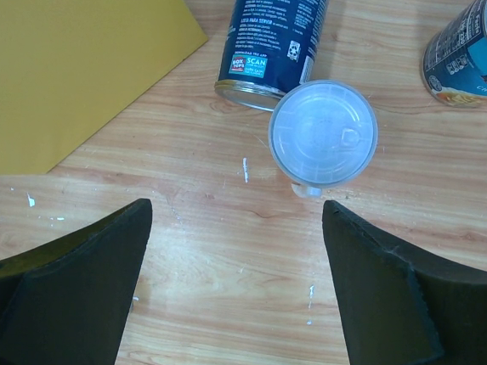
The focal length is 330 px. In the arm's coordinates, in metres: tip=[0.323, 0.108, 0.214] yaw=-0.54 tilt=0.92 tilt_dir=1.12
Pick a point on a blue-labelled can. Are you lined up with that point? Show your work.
Blue-labelled can: at (281, 3)
Spot straight below the gripper: (266, 192)
Gap right in the image ≈ 0.019 m
Gap up in the image ≈ 0.155 m
Image right, in the arm's axes = (cos(yaw), sin(yaw)) = (cos(-0.54), sin(-0.54)) = (0.858, -0.514)
Image up, in the arm's axes = (-sin(yaw), cos(yaw)) = (0.514, 0.858)
Move = gap right × image right + gap up × image up = 0.019 × (0.858, -0.514) + 0.155 × (0.514, 0.858) = (0.096, 0.123) m
Target = tip + move = (0.323, 0.108) + (0.096, 0.123) = (0.419, 0.231) m
Length of the move = √(0.096² + 0.123²) = 0.156 m
Lined up (within 0.02 m)? 0.156 ≥ 0.02, so no
